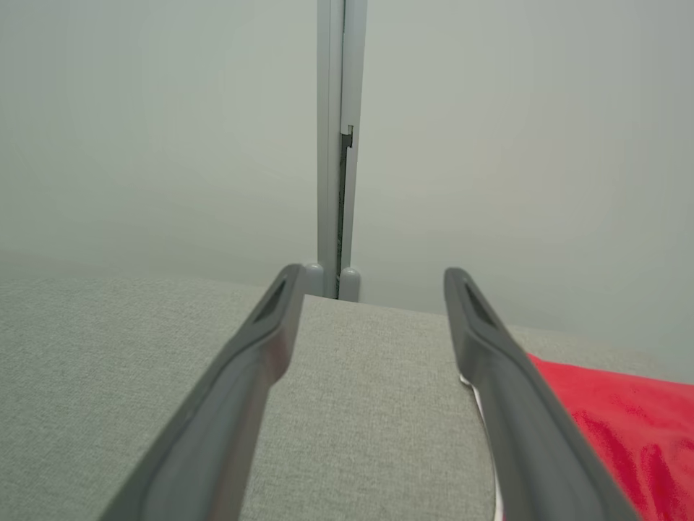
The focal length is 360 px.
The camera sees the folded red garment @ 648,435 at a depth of 19.9 centimeters.
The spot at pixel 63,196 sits 74.6 centimeters from the camera.
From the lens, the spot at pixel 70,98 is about 63.3 centimeters away.
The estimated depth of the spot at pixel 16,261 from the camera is 44.3 centimeters.
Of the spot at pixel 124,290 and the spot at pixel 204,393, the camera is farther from the spot at pixel 124,290.
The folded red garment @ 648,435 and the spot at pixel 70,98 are 88.8 centimeters apart.
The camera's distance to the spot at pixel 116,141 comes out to 65.3 centimeters.
